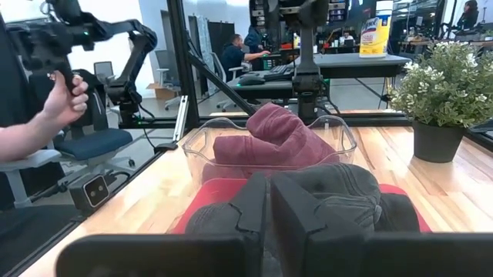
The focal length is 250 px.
Query: What depth does the camera see the potted plant near (442,95) at?
Result: 16.0 in.
Query: In order to align with the potted plant near (442,95), should the arm translate left or right?
Result: Right.
